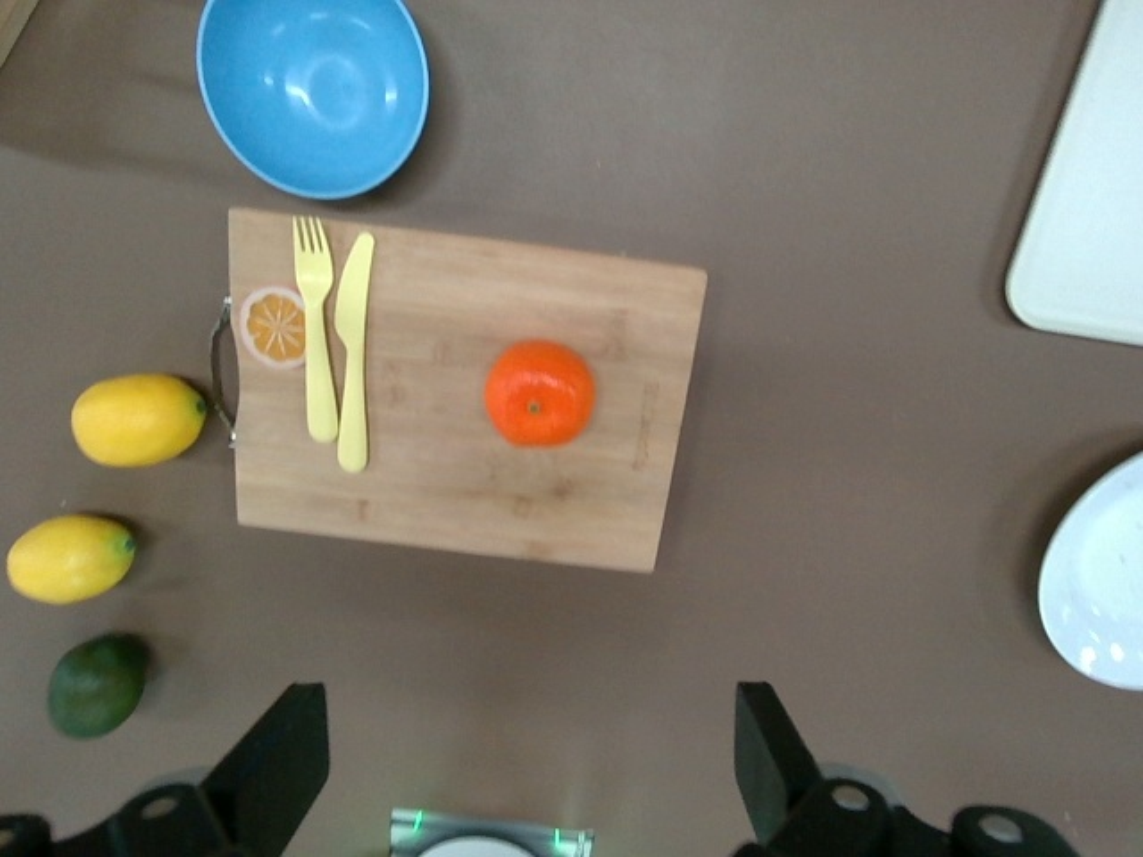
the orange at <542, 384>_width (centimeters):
7
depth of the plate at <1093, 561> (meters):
0.56
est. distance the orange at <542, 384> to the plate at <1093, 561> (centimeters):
48
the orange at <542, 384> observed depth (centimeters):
45
